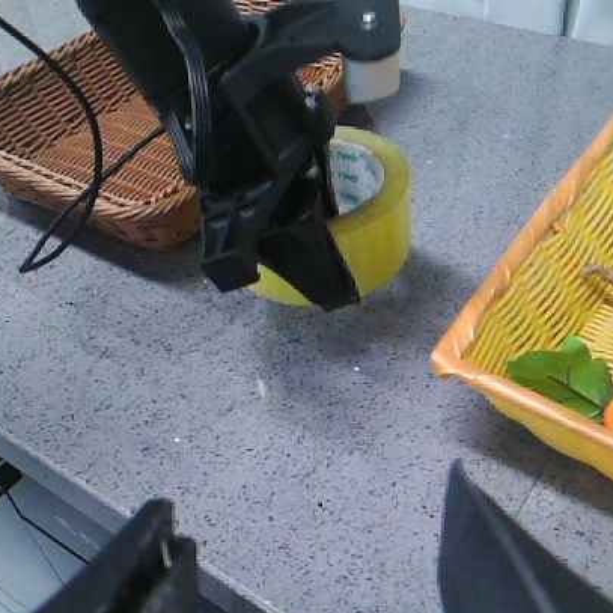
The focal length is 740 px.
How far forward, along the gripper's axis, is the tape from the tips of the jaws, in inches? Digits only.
13.1
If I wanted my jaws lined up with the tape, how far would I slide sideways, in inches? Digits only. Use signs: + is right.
+1.3
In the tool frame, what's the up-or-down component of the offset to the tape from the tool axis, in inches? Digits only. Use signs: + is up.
+0.7
